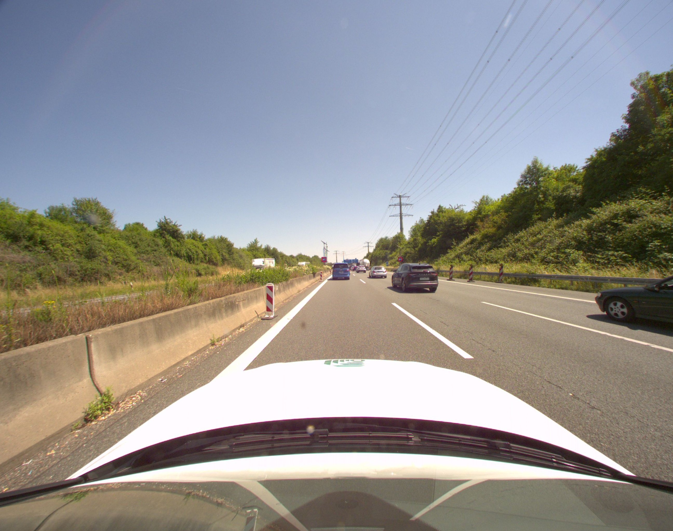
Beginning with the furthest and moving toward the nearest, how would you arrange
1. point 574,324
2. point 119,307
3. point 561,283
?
point 561,283, point 574,324, point 119,307

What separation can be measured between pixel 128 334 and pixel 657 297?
993 centimetres

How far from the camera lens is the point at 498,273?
20.9 m

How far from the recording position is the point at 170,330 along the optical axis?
3920 millimetres

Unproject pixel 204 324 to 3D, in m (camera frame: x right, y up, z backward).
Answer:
(-2.68, -1.17, -4.96)

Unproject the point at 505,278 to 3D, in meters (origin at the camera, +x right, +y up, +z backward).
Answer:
(13.07, -1.15, -20.01)

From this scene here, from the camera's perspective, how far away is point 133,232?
38297 mm

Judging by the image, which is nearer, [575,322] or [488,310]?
[575,322]

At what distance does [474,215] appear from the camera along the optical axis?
4149 centimetres

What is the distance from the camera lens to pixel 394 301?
10.4 meters

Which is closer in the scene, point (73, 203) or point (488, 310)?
point (488, 310)

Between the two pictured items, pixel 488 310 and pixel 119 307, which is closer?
pixel 119 307

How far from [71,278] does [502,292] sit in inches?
1374

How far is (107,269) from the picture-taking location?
26.9 meters

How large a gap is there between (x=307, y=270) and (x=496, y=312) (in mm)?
15480

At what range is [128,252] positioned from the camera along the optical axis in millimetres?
30273

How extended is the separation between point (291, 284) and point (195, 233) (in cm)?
4740

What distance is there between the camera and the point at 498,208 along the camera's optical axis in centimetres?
3464

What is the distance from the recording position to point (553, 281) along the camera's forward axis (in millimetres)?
15432

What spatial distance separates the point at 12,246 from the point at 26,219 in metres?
3.58

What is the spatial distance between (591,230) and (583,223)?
1.02 m

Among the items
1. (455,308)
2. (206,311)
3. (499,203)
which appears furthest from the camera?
(499,203)

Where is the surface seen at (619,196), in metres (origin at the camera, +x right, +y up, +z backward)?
(22.09, 5.33, -19.96)
